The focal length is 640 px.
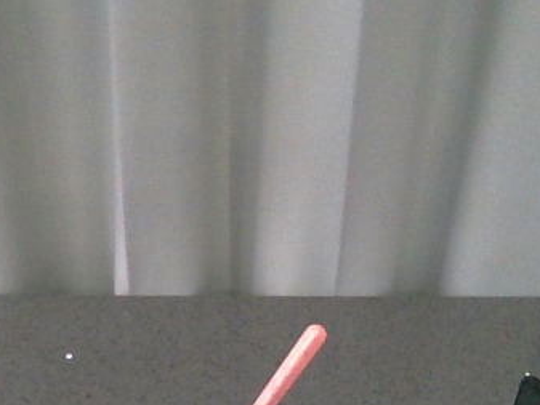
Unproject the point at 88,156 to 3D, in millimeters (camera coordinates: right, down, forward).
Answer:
(-177, -45, 610)

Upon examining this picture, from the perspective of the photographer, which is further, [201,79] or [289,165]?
[289,165]

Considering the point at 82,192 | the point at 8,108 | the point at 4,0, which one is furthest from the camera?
the point at 82,192

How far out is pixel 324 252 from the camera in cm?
64.4

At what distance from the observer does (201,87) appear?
55.8 cm

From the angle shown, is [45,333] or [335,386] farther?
[45,333]

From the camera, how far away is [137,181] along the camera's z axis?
58.9 cm

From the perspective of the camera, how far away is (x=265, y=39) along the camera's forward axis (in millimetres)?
555

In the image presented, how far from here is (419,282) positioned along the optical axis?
704 mm

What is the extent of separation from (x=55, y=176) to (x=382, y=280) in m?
0.35

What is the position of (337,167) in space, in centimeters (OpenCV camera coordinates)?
(5.9, -3.1, 59.5)

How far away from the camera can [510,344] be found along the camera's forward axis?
617mm

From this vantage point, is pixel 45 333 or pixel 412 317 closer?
pixel 45 333

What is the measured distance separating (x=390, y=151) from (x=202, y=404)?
0.927 ft

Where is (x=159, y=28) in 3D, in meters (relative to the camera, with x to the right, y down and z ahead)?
(-0.090, -0.141, 0.519)

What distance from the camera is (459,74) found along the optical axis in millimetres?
596

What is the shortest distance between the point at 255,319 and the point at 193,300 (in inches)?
2.76

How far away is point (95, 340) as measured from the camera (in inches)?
22.79

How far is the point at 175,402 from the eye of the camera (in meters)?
0.51

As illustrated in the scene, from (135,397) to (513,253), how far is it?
1.320ft

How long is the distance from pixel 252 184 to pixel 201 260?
0.318 ft

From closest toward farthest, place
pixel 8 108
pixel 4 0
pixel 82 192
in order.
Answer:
pixel 4 0 < pixel 8 108 < pixel 82 192

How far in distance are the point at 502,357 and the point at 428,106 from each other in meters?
0.24
